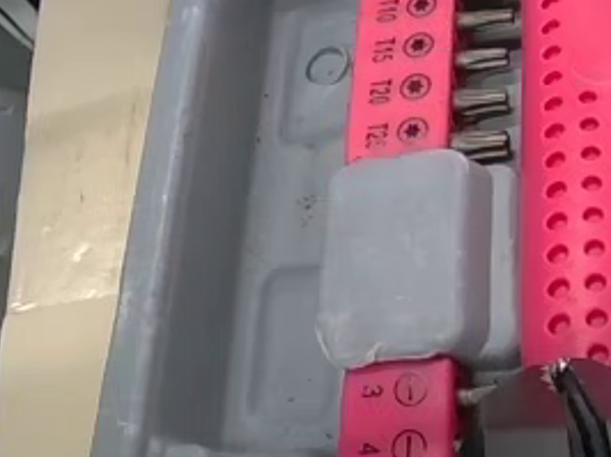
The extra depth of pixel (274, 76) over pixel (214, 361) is 2.5 centimetres.
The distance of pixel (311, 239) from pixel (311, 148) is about 1.7 centimetres.
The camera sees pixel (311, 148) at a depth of 15.9 centimetres.
